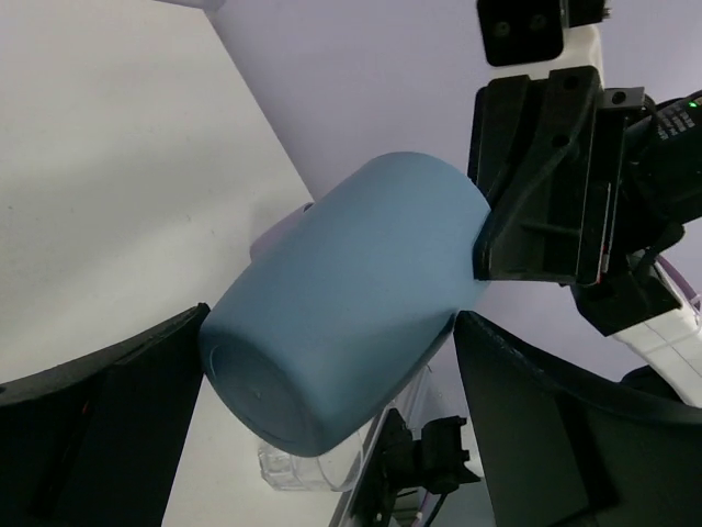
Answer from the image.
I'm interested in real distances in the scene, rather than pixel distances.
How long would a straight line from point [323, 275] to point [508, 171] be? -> 108 millimeters
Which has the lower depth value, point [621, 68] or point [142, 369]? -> Point [142, 369]
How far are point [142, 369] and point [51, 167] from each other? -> 391 millimeters
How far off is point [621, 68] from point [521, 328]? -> 444 millimeters
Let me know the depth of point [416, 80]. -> 681 millimeters
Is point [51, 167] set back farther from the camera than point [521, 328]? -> No
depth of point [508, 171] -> 187 millimeters
